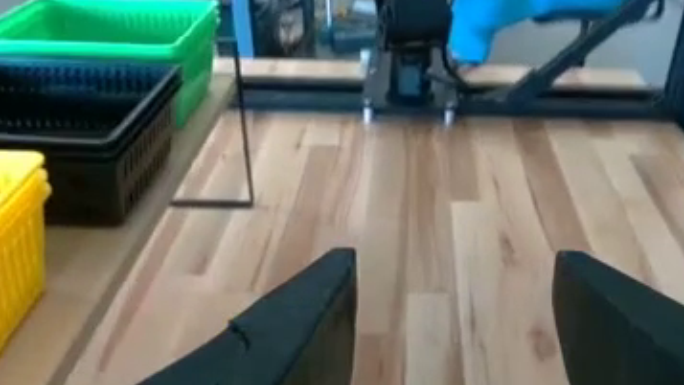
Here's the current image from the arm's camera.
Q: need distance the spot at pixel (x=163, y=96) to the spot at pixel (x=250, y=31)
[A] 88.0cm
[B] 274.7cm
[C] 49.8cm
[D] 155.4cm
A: [D] 155.4cm
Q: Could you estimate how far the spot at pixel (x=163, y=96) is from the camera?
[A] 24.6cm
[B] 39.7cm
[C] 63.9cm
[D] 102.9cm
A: [B] 39.7cm
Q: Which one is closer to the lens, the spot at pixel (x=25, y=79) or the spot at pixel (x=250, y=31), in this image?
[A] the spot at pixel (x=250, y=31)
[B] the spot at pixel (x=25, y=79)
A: [B] the spot at pixel (x=25, y=79)
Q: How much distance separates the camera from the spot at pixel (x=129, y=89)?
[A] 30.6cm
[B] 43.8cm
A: [B] 43.8cm
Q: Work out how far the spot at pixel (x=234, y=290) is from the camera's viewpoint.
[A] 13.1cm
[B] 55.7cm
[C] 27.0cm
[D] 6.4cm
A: [B] 55.7cm
